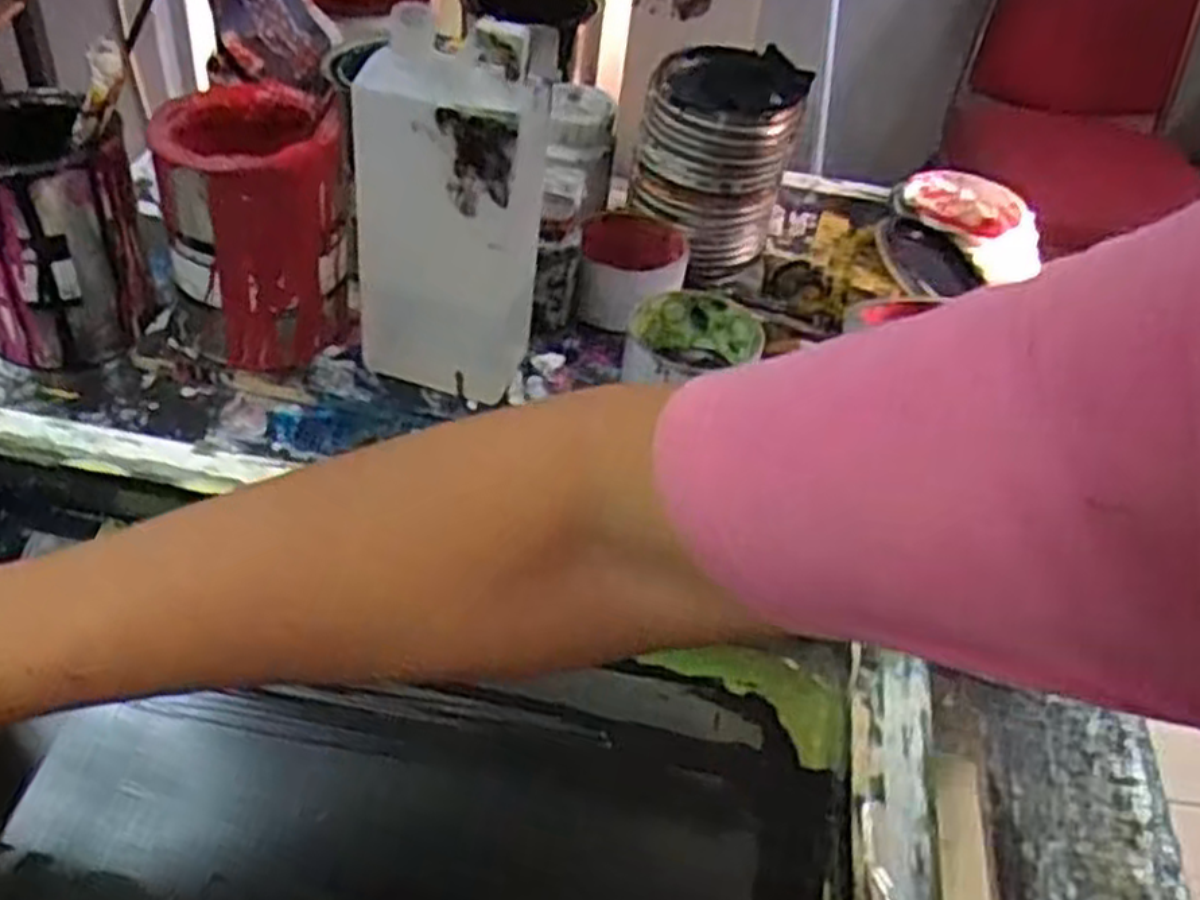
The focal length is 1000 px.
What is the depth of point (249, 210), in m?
0.574
